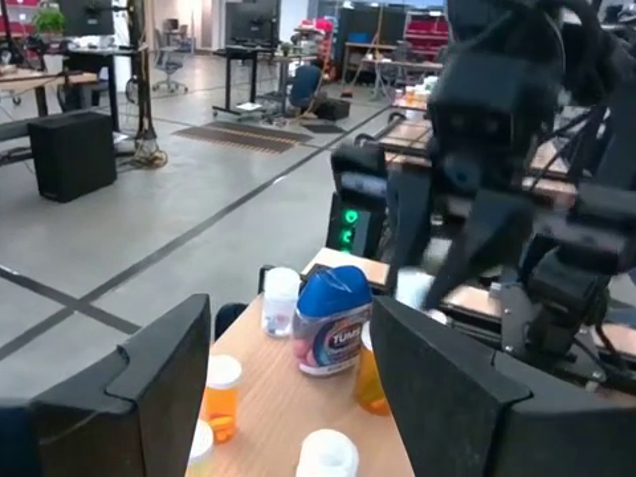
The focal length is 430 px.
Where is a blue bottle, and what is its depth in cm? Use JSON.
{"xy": [334, 302], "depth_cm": 34.2}
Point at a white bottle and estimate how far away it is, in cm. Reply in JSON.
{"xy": [281, 284], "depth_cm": 40.9}
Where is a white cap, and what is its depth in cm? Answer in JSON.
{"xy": [223, 365], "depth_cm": 29.9}
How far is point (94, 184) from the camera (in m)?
3.292
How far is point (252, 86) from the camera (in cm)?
571.8
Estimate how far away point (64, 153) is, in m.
2.981
